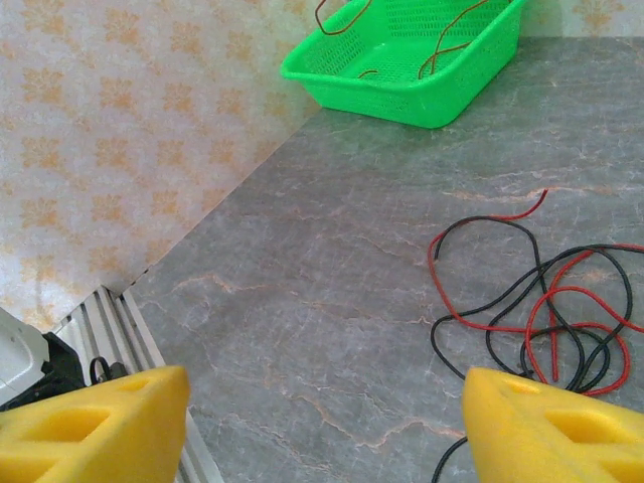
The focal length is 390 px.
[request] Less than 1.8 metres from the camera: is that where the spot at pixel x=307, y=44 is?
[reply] Yes.
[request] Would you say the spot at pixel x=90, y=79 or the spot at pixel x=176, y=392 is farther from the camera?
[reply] spot at pixel x=90, y=79
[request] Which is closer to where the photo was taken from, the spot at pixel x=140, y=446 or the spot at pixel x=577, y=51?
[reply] spot at pixel x=140, y=446
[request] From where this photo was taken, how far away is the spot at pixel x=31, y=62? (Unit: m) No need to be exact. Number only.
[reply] 0.54
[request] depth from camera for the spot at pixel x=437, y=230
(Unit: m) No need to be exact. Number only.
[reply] 0.44
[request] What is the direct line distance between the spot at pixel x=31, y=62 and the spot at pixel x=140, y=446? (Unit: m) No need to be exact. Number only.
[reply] 0.66
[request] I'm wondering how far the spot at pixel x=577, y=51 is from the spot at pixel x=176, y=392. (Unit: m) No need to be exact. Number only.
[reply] 0.64
